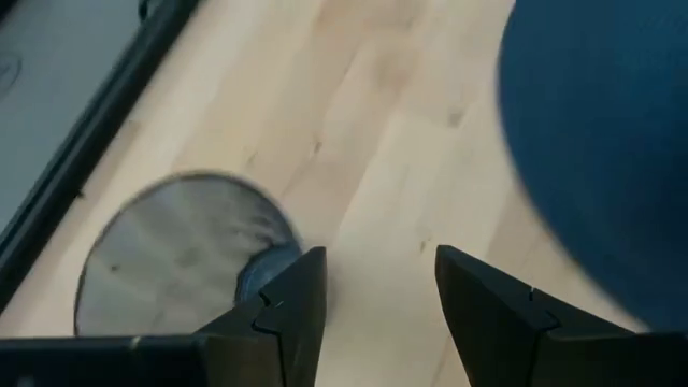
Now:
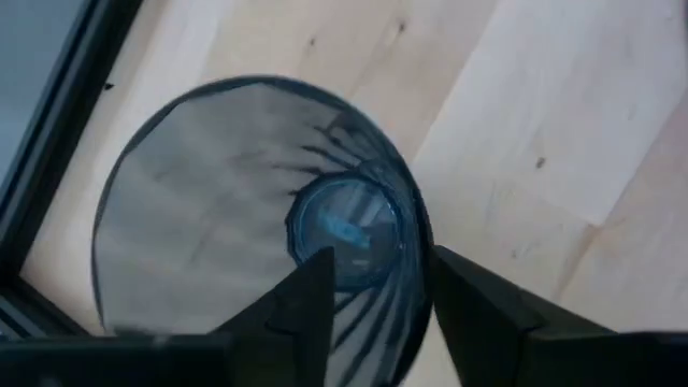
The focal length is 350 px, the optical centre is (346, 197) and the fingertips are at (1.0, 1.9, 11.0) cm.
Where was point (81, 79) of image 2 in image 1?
[56, 194]
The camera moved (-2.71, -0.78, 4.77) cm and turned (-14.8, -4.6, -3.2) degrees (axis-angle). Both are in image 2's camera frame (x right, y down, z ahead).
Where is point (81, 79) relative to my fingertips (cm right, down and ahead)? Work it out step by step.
Match in image 1: (56, 194)
Lens distortion: small
Without the rotation = (56, 194) rotated by (14.8, 4.6, 3.2) degrees = (93, 89)
Disparity in x = 93 − 81 = 12 px
Pixels from centre = 93 − 346 = -253 px
Depth = (focal length × move right − pixels from centre × move ahead) ÷ disparity = (350 × (-2.71) − (-253) × 4.77) ÷ 12 = (-948.5 − (-1206.81)) ÷ 12 = 258.31 ÷ 12 = 21.5 cm
Right of the camera ≈ -16.6 cm
Down from the camera ≈ -7.4 cm
From the fingertips = (right, down, depth) − fingertips = (-16.6, -7.4, 21.5) − (1.0, 1.9, 11.0) = (-17.6, -9.3, 10.5) cm
Between the fingers? no
